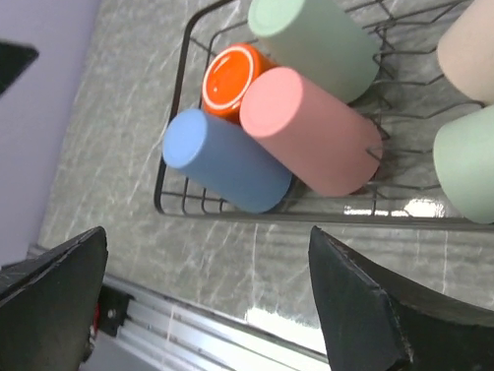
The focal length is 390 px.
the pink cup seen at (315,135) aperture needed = 6.9 cm
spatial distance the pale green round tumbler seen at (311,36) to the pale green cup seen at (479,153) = 16.1 cm
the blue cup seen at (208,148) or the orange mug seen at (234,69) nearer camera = The blue cup
